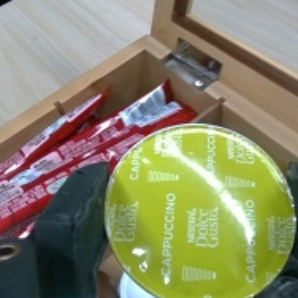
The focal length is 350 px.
Pixel column 165, row 227 and the red sachets located at column 2, row 200: which is further from the camera?
=> the red sachets located at column 2, row 200
Which of the cappuccino capsule located at column 200, row 214 or pixel column 148, row 20 is the shorter distance from the camera?
=> the cappuccino capsule located at column 200, row 214
Does the camera see pixel column 244, row 202 from a shorter distance than pixel column 294, row 273?
=> yes
